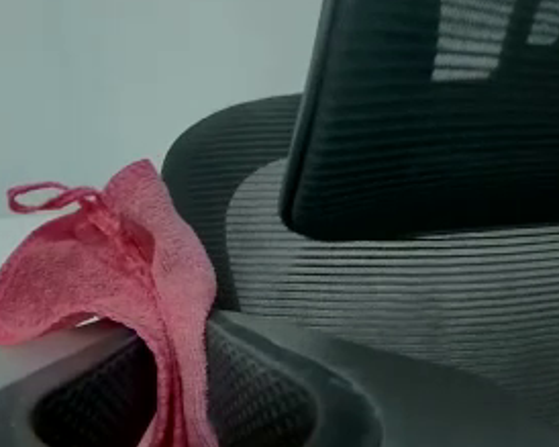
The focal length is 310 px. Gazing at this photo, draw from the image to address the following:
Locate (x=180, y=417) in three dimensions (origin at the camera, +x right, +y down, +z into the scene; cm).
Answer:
(-3.1, 7.1, 10.2)

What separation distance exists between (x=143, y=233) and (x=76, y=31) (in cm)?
104.0

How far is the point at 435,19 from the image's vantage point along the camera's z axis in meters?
0.082

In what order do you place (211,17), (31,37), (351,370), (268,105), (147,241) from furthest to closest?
(31,37), (211,17), (268,105), (147,241), (351,370)

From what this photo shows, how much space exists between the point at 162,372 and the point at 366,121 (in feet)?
0.329

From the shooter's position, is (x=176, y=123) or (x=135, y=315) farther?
(x=176, y=123)

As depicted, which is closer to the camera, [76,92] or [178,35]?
[178,35]

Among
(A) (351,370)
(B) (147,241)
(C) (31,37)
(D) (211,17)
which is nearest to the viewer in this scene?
(A) (351,370)

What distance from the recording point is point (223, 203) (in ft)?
0.621

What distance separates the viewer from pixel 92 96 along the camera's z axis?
2.516 ft

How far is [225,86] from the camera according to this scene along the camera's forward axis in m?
0.556

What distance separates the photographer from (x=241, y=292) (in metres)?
0.200

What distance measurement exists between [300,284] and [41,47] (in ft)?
3.525

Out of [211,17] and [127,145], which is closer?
[211,17]

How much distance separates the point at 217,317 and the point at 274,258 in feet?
0.304

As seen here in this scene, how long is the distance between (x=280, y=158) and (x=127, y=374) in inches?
5.55

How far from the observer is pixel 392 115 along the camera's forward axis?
9.1 centimetres

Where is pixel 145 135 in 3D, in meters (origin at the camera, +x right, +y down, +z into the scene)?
(-0.336, -0.220, 0.709)

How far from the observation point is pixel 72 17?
2.286 feet

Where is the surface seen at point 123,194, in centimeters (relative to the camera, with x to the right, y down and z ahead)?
(-5.2, -0.8, 9.4)

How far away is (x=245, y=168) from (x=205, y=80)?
18.89 inches

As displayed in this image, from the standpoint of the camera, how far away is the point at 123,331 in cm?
8.7

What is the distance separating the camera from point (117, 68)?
0.675 m
